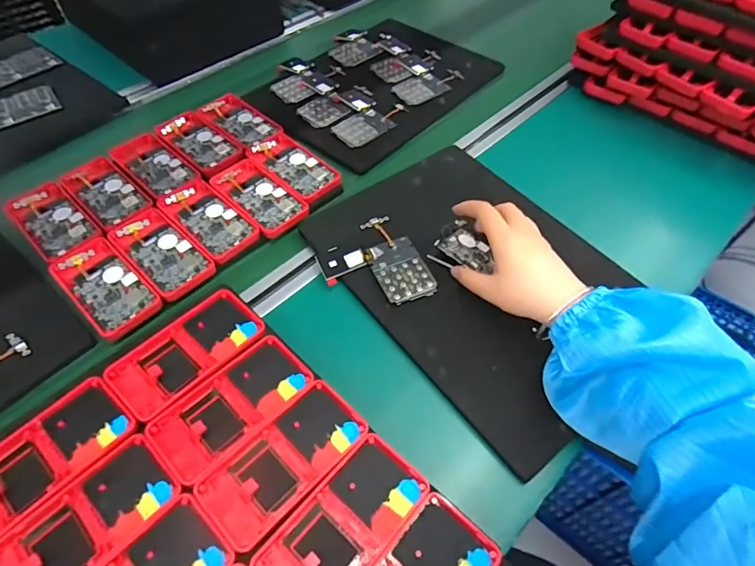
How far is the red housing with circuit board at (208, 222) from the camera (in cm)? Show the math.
Edge pixels: (178, 188), (243, 252)
True span ≈ 10.4 cm
Span in the image = sqrt((243 - 178)^2 + (252 - 188)^2) = 91 px
Focal length ≈ 460 px
Distance = focal length * true span / span in the image = 460 * 10.4 / 91 = 52.6 cm
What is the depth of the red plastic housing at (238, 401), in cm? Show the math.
Edge pixels: (163, 459), (293, 353)
True span ≈ 13.4 cm
Span in the image = sqrt((293 - 163)^2 + (459 - 353)^2) = 168 px
Distance = focal length * true span / span in the image = 460 * 13.4 / 168 = 36.7 cm
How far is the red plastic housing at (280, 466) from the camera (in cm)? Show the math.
Edge pixels: (218, 523), (342, 399)
True span ≈ 13.3 cm
Span in the image = sqrt((342 - 218)^2 + (523 - 399)^2) = 175 px
Distance = focal length * true span / span in the image = 460 * 13.3 / 175 = 35.0 cm
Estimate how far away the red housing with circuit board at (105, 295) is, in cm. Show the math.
Edge pixels: (76, 249), (138, 326)
True span ≈ 10.2 cm
Span in the image = sqrt((138 - 76)^2 + (326 - 249)^2) = 99 px
Distance = focal length * true span / span in the image = 460 * 10.2 / 99 = 47.4 cm
